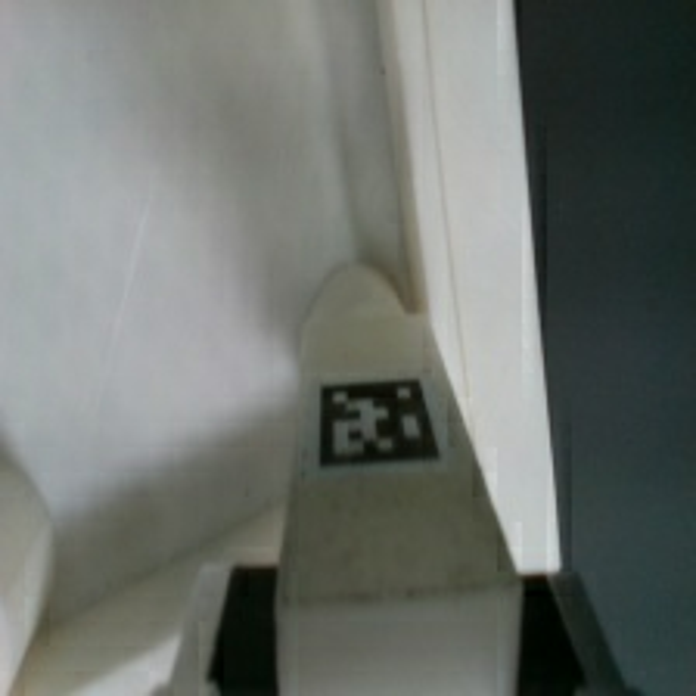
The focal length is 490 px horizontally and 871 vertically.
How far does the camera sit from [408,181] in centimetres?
12.5

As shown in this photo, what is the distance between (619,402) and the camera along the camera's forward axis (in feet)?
0.542

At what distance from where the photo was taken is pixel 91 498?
149 mm

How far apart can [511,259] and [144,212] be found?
99 millimetres

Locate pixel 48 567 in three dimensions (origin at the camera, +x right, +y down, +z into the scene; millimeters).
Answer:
(-92, 38, 149)

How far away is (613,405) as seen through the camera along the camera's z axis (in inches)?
6.51

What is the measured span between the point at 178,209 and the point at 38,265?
0.039 m

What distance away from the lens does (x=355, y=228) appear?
0.472ft

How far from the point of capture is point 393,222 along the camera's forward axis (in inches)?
5.70

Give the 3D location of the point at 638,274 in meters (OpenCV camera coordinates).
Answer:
(0.092, -0.012, 0.159)

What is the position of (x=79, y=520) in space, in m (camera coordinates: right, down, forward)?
(-0.083, 0.030, 0.150)

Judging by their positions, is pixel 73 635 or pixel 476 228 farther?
pixel 73 635

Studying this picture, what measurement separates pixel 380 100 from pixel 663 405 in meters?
0.114

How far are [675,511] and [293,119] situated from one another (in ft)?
0.502

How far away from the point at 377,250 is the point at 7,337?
10.6 centimetres

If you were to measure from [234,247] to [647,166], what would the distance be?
127 millimetres

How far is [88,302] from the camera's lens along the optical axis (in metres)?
0.139

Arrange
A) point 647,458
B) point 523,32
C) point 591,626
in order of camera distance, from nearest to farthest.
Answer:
point 591,626 → point 523,32 → point 647,458

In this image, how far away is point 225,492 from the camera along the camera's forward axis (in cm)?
15.3

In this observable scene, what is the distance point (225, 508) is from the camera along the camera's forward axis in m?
0.154

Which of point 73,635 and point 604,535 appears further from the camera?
point 604,535

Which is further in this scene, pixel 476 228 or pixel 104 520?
pixel 104 520

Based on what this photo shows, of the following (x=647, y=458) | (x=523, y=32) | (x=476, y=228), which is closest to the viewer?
(x=476, y=228)
